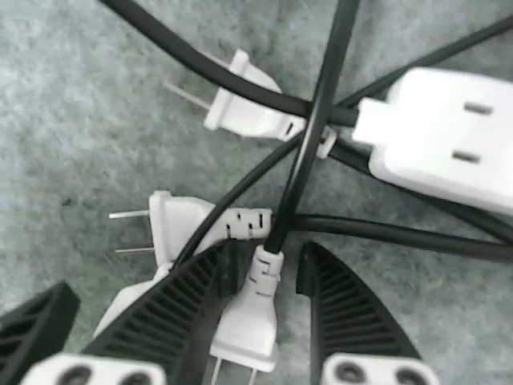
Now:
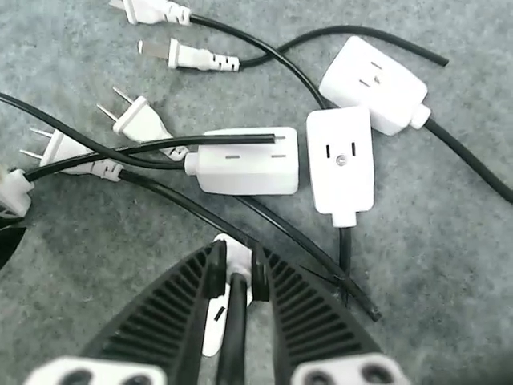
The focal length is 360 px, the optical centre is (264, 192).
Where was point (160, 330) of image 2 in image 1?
on the gripper
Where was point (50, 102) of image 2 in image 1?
[84, 82]
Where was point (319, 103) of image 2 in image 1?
out of view
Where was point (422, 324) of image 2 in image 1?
out of view
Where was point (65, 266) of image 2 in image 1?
hidden
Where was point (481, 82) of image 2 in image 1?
out of view
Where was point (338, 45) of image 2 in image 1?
out of view
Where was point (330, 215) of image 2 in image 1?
out of view
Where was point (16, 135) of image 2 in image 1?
[54, 149]
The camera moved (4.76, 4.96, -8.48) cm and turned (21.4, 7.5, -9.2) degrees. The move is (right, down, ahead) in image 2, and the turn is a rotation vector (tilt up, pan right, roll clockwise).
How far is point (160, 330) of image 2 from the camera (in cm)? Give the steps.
In image 1: it moves with the camera, so can't triangulate
Depth by eye ≈ 8.6 cm
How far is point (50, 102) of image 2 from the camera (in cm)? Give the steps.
In image 1: (84, 82)
Lens distortion: small
Corrected for the turn = (84, 82) rotated by (-21.4, -7.5, 9.2) degrees = (43, 185)
Shift in y = 185 − 102 = 83 px
Pixels from centre = 185 − 192 = -7 px
Depth = (focal length × move down − pixels from centre × move ahead) ÷ shift = (360 × 4.96 − (-7) × (-8.48)) ÷ 83 = (1785.6 − 59.36) ÷ 83 = 1726.24 ÷ 83 = 20.8 cm
